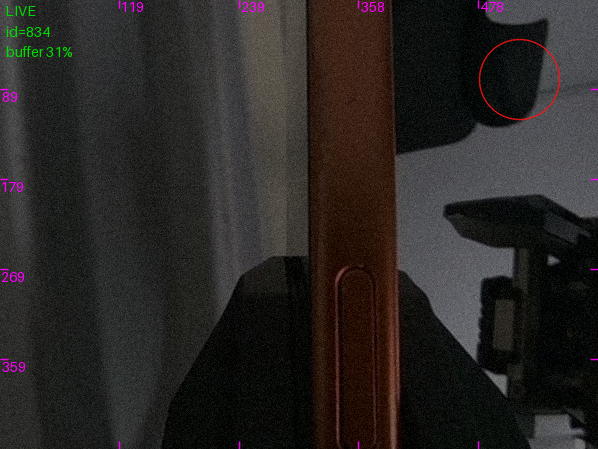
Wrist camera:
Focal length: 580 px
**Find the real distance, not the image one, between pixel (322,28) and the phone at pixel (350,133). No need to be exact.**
13mm

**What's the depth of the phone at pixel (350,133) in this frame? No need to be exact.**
64mm

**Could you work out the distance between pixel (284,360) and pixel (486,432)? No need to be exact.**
23mm

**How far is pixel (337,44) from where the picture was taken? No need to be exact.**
66mm

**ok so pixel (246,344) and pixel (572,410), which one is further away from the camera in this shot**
pixel (572,410)

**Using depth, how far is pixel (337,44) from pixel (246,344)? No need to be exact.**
37mm

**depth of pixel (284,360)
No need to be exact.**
68mm

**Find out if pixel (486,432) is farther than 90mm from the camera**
no

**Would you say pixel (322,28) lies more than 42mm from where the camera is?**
yes

